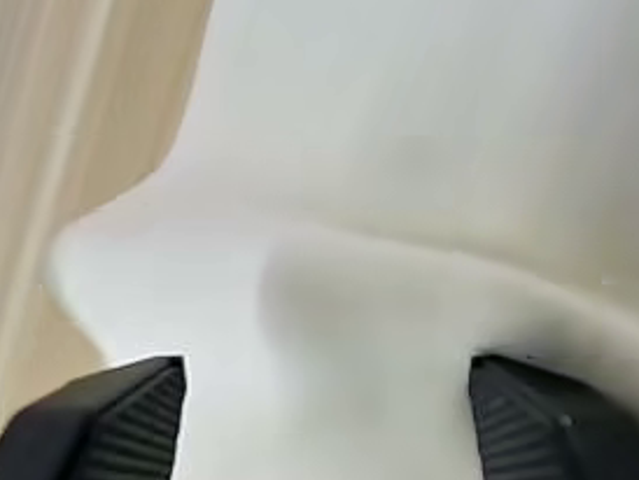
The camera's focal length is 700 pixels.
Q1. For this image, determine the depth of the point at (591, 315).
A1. 3.3 inches.

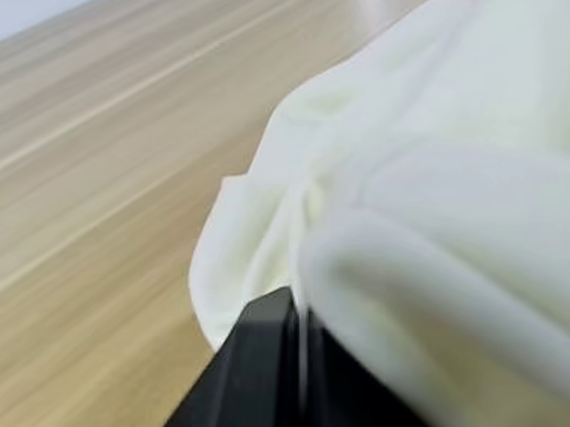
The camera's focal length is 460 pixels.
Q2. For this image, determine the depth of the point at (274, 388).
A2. 2.3 inches.

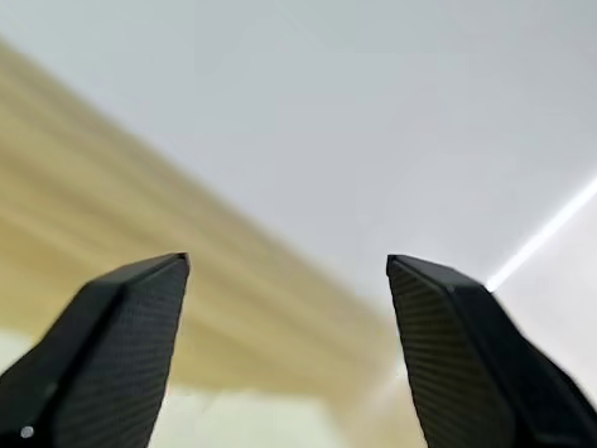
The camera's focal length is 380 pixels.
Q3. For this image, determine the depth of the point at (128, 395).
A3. 2.7 inches.

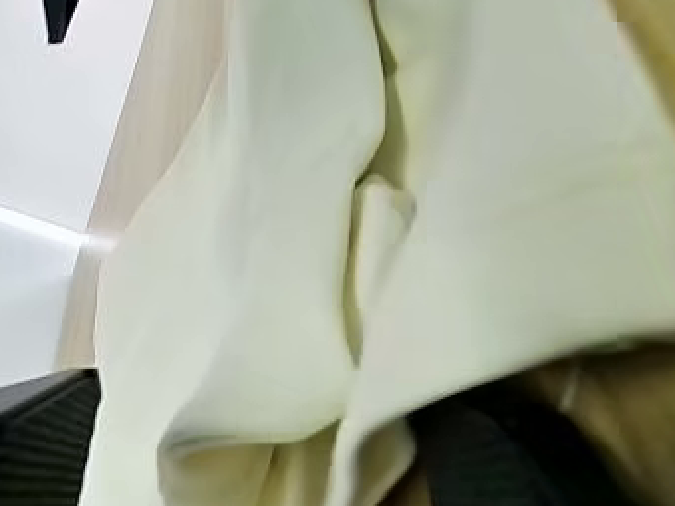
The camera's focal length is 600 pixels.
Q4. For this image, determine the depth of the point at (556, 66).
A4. 3.7 inches.

